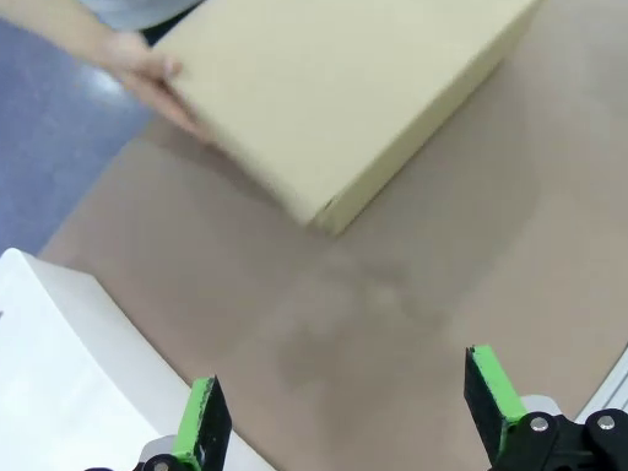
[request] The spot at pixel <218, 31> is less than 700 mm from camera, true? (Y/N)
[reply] Y
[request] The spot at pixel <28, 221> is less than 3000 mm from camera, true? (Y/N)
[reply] Y
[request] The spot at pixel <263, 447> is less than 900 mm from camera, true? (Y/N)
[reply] Y
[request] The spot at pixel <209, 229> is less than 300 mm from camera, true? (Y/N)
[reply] N
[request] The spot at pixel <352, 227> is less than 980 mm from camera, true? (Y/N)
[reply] Y
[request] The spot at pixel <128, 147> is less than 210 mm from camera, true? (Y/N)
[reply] N
